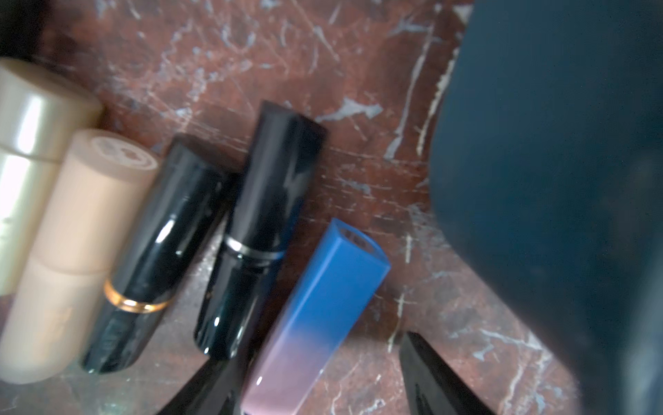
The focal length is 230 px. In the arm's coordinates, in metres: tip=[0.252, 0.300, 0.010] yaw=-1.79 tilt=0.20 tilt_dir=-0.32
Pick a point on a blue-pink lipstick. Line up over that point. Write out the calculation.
Blue-pink lipstick: pixel (322, 295)
Where the gripper would land: (325, 341)
Offset right in the image: about -0.002 m
Offset up in the image: about 0.029 m
Image right, in the arm's axes = (cos(yaw), sin(yaw)) = (cos(-1.79), sin(-1.79)) = (-0.217, -0.976)
Image up, in the arm's axes = (-sin(yaw), cos(yaw)) = (0.976, -0.217)
Move = offset right * image right + offset up * image up = -0.002 * (-0.217, -0.976) + 0.029 * (0.976, -0.217) = (0.029, -0.004) m
New position = tip + move = (0.252, 0.300) + (0.029, -0.004) = (0.281, 0.296) m
Length of the move = sqrt(0.029^2 + (-0.004)^2) = 0.029 m
Lined up before moving (within 0.02 m)? 0.029 >= 0.02, so no
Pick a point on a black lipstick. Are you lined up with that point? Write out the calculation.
Black lipstick: pixel (258, 230)
Where the gripper would land: (325, 341)
Offset right in the image: about -0.020 m
Offset up in the image: about 0.051 m
Image right, in the arm's axes = (cos(yaw), sin(yaw)) = (cos(-1.79), sin(-1.79)) = (-0.217, -0.976)
Image up, in the arm's axes = (-sin(yaw), cos(yaw)) = (0.976, -0.217)
Move = offset right * image right + offset up * image up = -0.020 * (-0.217, -0.976) + 0.051 * (0.976, -0.217) = (0.054, 0.008) m
New position = tip + move = (0.252, 0.300) + (0.054, 0.008) = (0.306, 0.308) m
Length of the move = sqrt(0.054^2 + 0.008^2) = 0.055 m
Lined up (within 0.02 m)? 0.055 >= 0.02, so no
